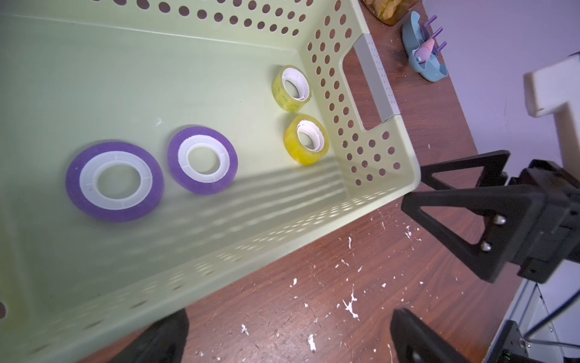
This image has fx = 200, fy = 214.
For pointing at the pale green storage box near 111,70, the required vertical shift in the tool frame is up.
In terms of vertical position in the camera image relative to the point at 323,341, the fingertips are further up.
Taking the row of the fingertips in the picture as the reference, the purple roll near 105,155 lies above it.
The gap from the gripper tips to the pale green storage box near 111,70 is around 20 cm.
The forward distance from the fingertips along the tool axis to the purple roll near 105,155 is 8 cm.
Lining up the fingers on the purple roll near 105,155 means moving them 13 cm left and 5 cm up.
